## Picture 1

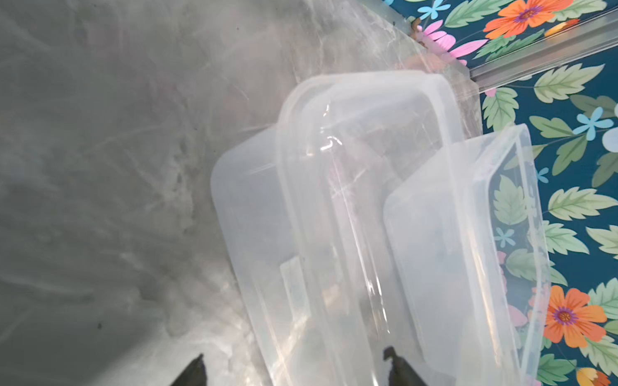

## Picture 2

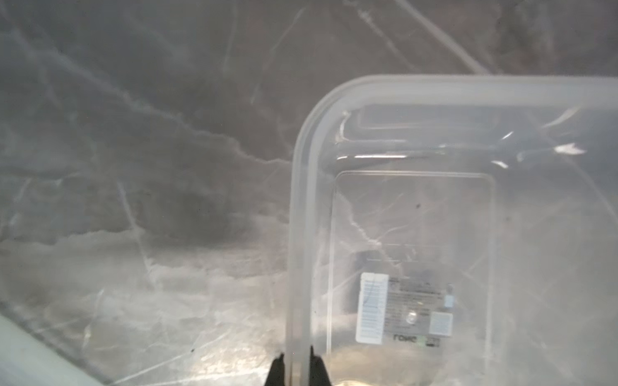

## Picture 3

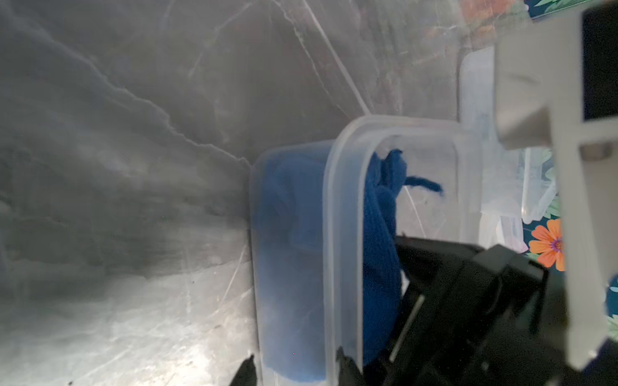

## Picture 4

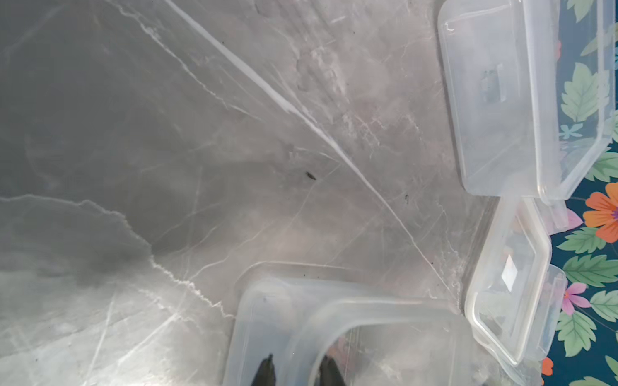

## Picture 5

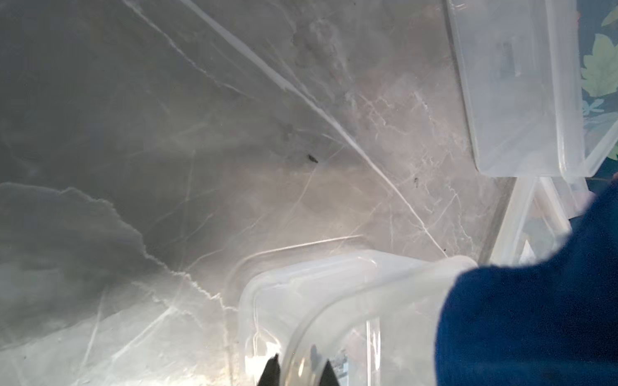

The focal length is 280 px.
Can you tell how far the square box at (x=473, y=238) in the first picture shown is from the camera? 0.165 m
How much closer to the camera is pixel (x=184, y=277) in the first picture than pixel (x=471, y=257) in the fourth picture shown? 0.173 m
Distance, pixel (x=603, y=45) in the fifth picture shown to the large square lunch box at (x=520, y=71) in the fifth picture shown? 0.159 m
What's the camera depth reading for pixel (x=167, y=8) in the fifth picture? 0.122 m
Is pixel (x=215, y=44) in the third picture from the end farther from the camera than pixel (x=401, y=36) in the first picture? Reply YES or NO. NO
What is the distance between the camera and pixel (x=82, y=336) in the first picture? 0.088 m
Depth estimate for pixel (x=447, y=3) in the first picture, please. 0.313 m
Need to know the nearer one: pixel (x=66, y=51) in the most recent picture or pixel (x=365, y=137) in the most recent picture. pixel (x=66, y=51) in the most recent picture
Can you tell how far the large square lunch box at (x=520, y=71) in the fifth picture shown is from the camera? 0.201 m
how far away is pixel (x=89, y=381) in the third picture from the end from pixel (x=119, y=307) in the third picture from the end 0.026 m
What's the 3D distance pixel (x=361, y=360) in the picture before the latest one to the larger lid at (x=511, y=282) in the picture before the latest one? 0.254 m
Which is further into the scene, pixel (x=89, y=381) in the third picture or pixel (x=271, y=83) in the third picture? pixel (x=271, y=83) in the third picture
